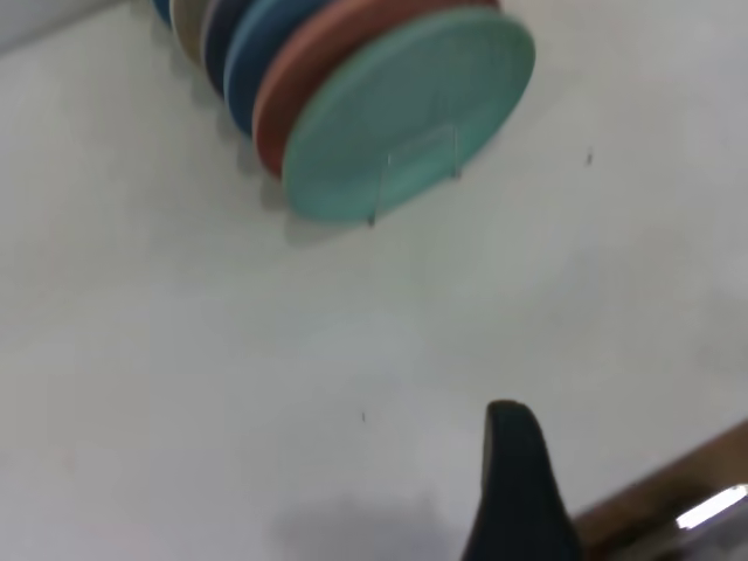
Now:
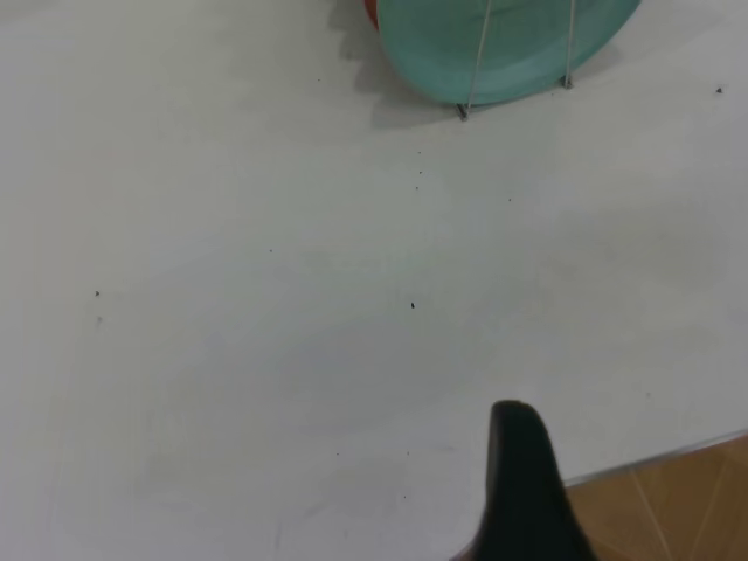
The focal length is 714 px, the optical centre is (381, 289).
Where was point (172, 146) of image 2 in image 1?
[97, 301]
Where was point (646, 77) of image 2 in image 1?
[526, 155]
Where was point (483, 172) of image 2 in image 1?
[398, 279]
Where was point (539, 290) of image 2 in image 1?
[467, 390]
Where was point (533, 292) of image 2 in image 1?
[462, 394]
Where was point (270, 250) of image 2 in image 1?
[222, 396]
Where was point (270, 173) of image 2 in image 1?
[202, 314]
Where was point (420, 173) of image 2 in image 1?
[342, 290]
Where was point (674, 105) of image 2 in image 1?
[554, 182]
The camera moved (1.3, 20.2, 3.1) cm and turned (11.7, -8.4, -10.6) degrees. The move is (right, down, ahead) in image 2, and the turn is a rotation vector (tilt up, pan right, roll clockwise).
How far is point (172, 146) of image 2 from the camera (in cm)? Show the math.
Same point in image 1: (97, 301)
Lens distortion: small
Corrected for the turn = (97, 301) rotated by (-11.7, 8.4, 10.6) degrees = (198, 403)
Shift in y = 403 - 146 = 257 px
Pixels from centre = 403 - 289 = 114 px
Depth = (focal length · move down - pixels from centre · move ahead) / shift = (714 · 20.2 - 114 · 3.1) / 257 = (14422.8 - 353.4) / 257 = 14069.4 / 257 = 54.7 cm
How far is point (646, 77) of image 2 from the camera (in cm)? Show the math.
Same point in image 1: (526, 155)
Lens distortion: small
Corrected for the turn = (526, 155) rotated by (-11.7, 8.4, 10.6) degrees = (646, 339)
Shift in y = 339 - 77 = 262 px
Pixels from centre = 339 - 289 = 50 px
Depth = (focal length · move down - pixels from centre · move ahead) / shift = (714 · 20.2 - 50 · 3.1) / 262 = (14422.8 - 155) / 262 = 14267.8 / 262 = 54.5 cm
